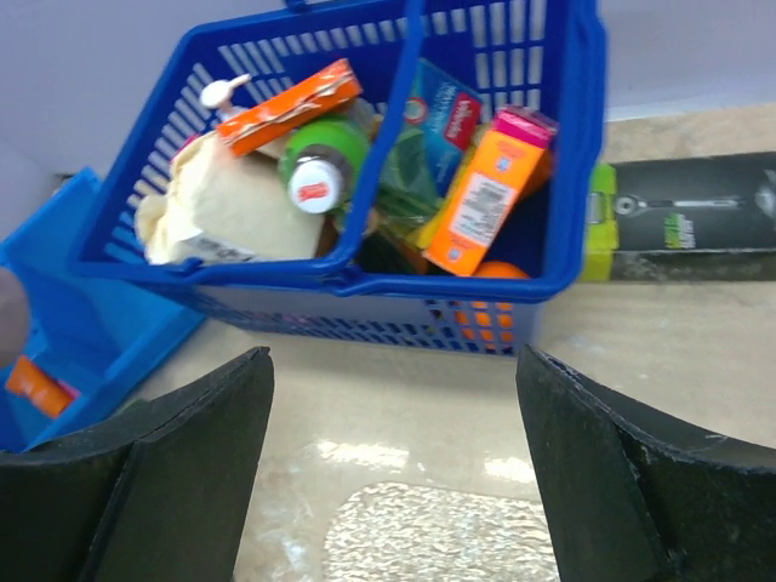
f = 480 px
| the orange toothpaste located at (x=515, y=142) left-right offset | Right: 9 cm. |
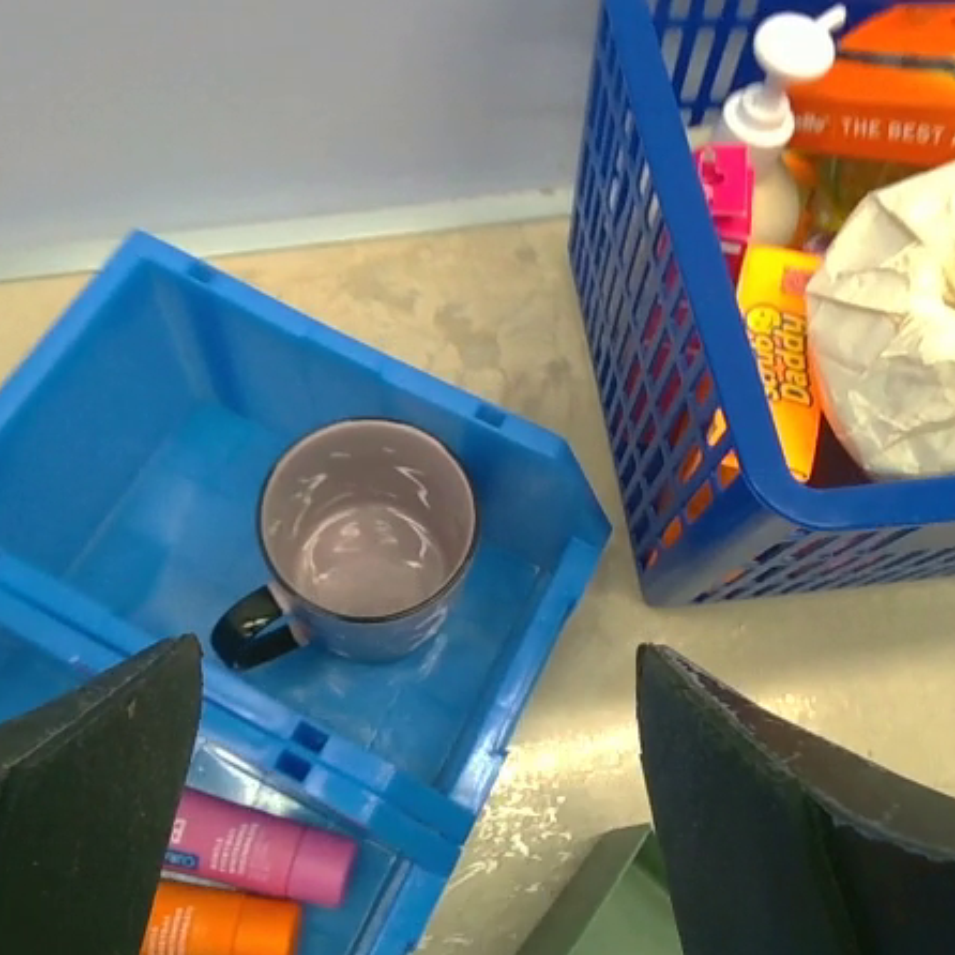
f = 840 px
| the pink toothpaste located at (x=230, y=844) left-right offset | Left: 9 cm. |
